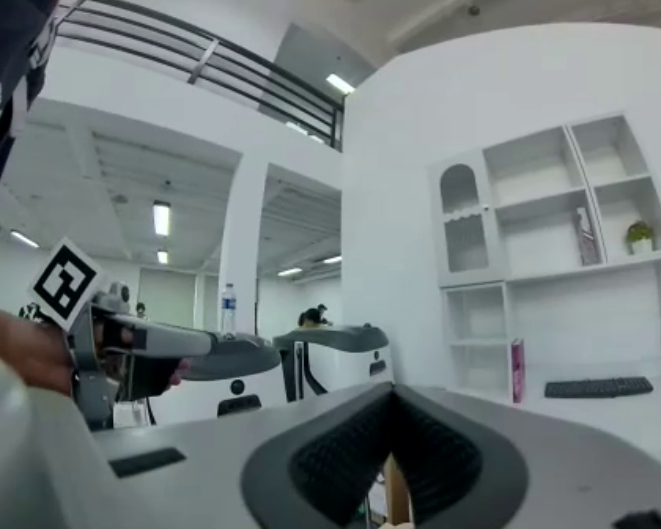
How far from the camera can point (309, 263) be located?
5.954 metres

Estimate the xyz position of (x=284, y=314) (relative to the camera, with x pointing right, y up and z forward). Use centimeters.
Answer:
(-144.1, -149.9, 731.3)

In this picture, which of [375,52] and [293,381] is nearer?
[293,381]

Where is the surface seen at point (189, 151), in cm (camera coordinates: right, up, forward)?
(-117.4, 88.3, 177.2)

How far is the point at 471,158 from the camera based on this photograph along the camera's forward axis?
0.947 metres

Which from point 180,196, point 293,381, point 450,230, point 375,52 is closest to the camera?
point 450,230

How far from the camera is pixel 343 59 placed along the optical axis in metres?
3.700

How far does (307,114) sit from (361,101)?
63.1 cm

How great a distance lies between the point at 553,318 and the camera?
79.0 centimetres

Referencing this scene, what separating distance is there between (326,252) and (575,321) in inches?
185.83

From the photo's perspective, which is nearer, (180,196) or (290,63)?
(180,196)

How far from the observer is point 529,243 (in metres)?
0.903

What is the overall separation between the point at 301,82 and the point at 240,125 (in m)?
1.289

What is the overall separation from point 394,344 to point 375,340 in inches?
12.70

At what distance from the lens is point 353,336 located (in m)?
1.291

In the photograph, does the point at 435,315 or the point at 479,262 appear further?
the point at 435,315

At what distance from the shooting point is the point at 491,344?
2.606 ft

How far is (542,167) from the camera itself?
2.813 feet

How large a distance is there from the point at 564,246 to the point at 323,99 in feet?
9.877

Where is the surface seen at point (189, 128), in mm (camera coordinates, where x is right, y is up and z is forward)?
(-1081, 973, 1567)

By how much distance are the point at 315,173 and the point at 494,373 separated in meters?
2.172

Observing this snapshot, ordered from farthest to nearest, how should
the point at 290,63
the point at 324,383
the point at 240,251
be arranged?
the point at 290,63 → the point at 240,251 → the point at 324,383

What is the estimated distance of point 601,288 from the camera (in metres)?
0.617
